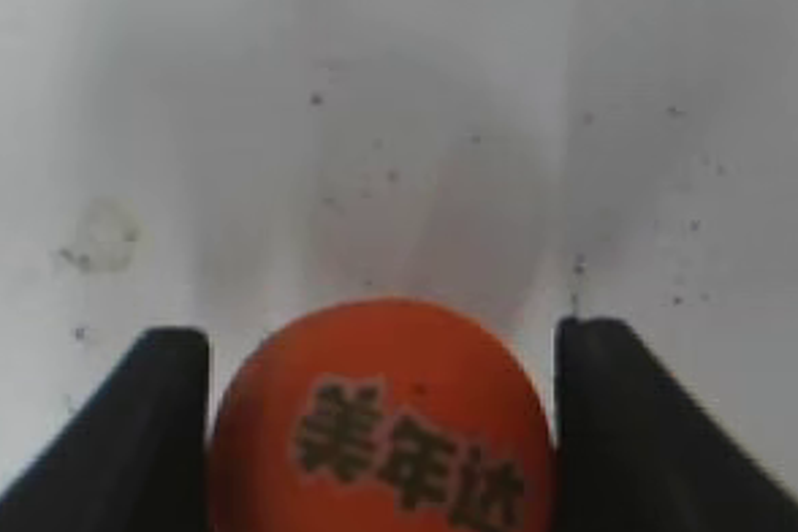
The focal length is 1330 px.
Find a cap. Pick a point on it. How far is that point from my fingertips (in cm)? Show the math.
Where the fingertips would meet: at (389, 435), depth ≈ 12.1 cm
Cap: at (386, 473), depth ≈ 10.4 cm
Forward = object depth − fingertip depth = 10.4 − 12.1 = -1.7 cm
Right of the fingertips ≈ 0.0 cm
Down from the fingertips ≈ -0.1 cm
Total distance = √(forward² + right² + down²) = √((-1.7)² + 0.0² + (-0.1)²) = 1.7 cm
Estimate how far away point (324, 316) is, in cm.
11.3
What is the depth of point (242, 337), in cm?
13.5
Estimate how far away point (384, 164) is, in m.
0.13
